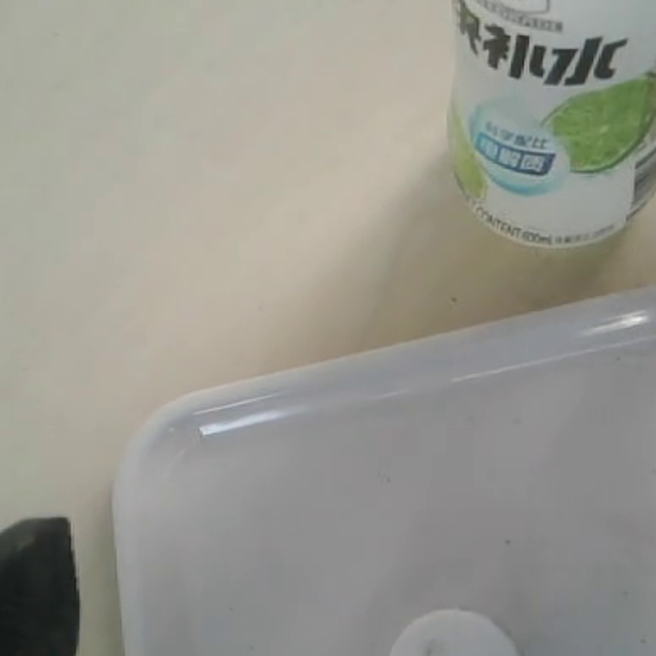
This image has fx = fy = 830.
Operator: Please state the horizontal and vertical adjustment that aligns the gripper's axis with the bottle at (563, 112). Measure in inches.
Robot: right by 1.5 in and up by 2.3 in
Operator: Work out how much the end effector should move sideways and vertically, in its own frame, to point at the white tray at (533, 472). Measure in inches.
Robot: right by 1.7 in and down by 1.9 in
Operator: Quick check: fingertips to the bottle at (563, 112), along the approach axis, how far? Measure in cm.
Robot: roughly 10.0 cm
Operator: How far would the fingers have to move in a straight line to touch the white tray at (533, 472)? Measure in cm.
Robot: roughly 14.3 cm
